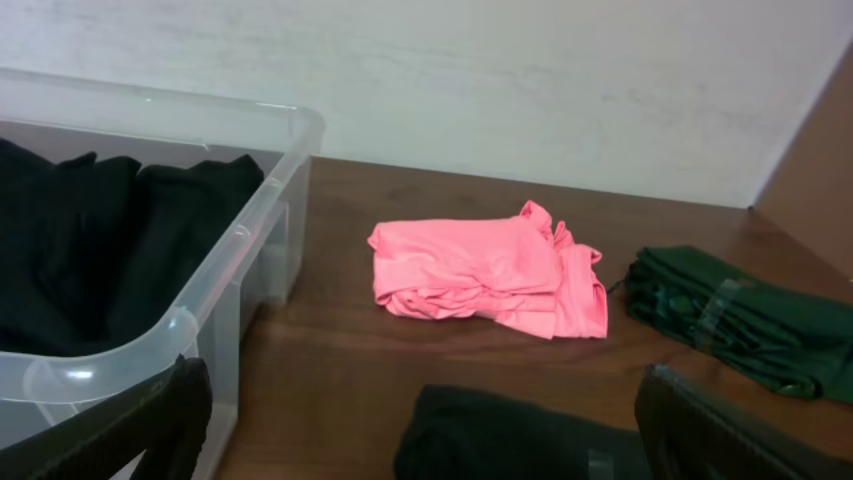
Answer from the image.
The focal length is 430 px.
For it to be horizontally centred in the picture, the green garment located at (x=777, y=331) would have to travel to the left.
On the horizontal axis of the image, the dark cloth located at (x=481, y=435) is positioned relative to the gripper on the right.
Gripper direction (vertical, image) to get closer to the dark cloth located at (x=481, y=435): down.
The answer for where the green garment located at (x=777, y=331) is vertically in the image relative to the dark cloth located at (x=481, y=435) is up.
